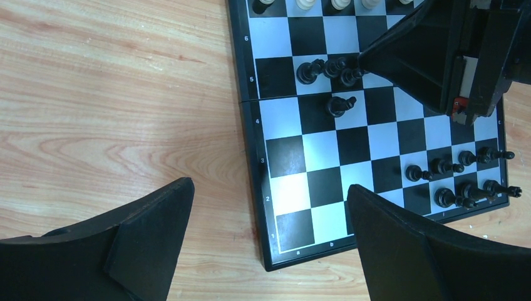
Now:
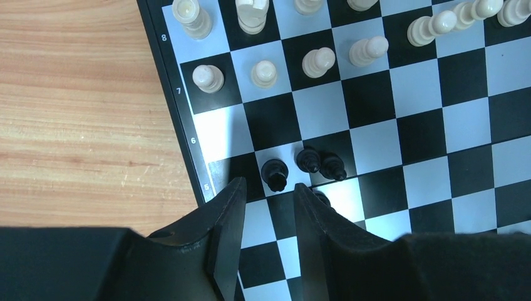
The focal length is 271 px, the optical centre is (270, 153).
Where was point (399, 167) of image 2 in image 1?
[391, 88]
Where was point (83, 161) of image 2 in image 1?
[137, 48]
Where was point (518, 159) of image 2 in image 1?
hidden
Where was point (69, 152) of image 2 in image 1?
[125, 37]
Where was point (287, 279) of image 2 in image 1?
[307, 171]
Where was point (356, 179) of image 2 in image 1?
[362, 92]
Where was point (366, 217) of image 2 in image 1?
[368, 124]
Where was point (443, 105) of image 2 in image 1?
hidden
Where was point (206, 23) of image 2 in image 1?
out of view
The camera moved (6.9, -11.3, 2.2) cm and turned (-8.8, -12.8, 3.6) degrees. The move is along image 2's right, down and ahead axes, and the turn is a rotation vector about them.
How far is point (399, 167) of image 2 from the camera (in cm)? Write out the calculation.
Same point in image 1: (391, 88)
Lens distortion: small
With the camera's turn undone = (391, 88) rotated by (8.8, 12.8, -3.6) degrees = (477, 17)
Disparity in y = 17 - 167 = -150 px
Pixels from centre = 17 - 153 = -136 px
Depth = (focal length · move down - pixels from centre · move ahead) / disparity = (271 · (-11.3) - (-136) · 2.2) / (-150) = (-3062.3 - (-299.2)) / (-150) = -2763.1 / (-150) = 18.4 cm
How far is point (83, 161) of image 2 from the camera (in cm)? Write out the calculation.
Same point in image 1: (137, 48)
Lens distortion: small
With the camera's turn undone = (137, 48) rotated by (8.8, 12.8, -3.6) degrees = (192, 15)
Disparity in y = 15 - 161 = -146 px
Pixels from centre = 15 - 153 = -138 px
Depth = (focal length · move down - pixels from centre · move ahead) / disparity = (271 · (-11.3) - (-138) · 2.2) / (-146) = (-3062.3 - (-303.6)) / (-146) = -2758.7 / (-146) = 18.9 cm
